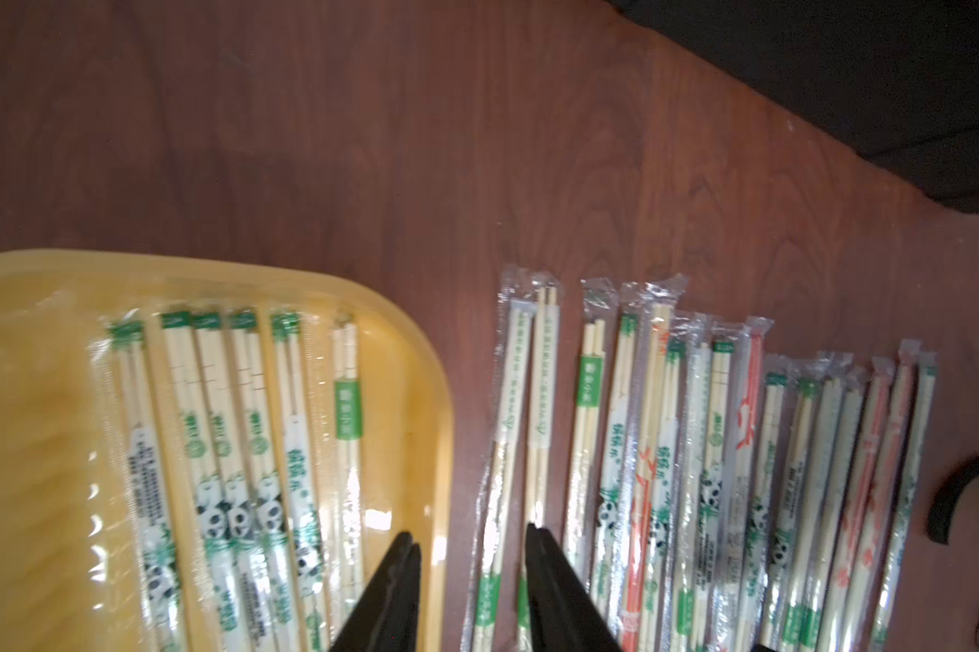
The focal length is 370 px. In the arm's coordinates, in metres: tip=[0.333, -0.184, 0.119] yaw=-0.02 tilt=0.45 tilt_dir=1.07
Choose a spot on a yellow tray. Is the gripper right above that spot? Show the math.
Yellow tray: at (44, 559)
Spot straight below the gripper: (436, 411)
Gap right in the picture ≈ -0.163 m
Gap up in the picture ≈ -0.043 m
Picture right, in the arm's axes = (cos(yaw), sin(yaw)) = (cos(-0.02), sin(-0.02)) = (1.000, -0.020)
Picture up, in the arm's axes = (-sin(yaw), cos(yaw)) = (0.020, 1.000)
Move = gap right × picture right + gap up × picture up = -0.163 × (1.000, -0.020) + (-0.043) × (0.020, 1.000) = (-0.164, -0.040) m
New position = tip + move = (0.333, -0.184) + (-0.164, -0.040) = (0.169, -0.224) m
Distance to move = √((-0.164)² + (-0.040)²) = 0.169 m
Lined up (within 0.02 m)? 0.169 ≥ 0.02, so no
